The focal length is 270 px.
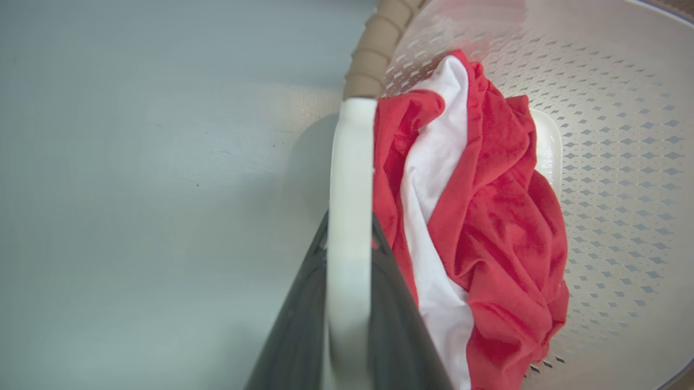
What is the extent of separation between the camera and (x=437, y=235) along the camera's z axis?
0.166 metres

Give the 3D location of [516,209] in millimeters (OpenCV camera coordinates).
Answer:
(108, 2, 167)

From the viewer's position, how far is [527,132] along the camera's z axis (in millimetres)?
172

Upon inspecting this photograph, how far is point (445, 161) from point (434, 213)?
0.034 m

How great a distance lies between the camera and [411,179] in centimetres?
16.2

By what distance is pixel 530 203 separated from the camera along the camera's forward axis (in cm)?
16.6

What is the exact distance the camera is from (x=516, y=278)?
162 mm

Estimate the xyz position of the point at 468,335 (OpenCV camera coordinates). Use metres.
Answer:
(0.082, 0.089, 0.179)

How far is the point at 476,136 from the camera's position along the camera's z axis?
16.8 centimetres

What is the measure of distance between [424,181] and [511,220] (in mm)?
61

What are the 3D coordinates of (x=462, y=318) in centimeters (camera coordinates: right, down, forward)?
(7.7, 7.6, 17.8)

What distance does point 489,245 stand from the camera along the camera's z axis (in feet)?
0.538

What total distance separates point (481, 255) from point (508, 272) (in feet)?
0.072

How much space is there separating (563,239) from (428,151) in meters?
0.105

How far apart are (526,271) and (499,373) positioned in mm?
66

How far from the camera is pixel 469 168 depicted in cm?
16.4

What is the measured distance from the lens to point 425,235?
16.1cm
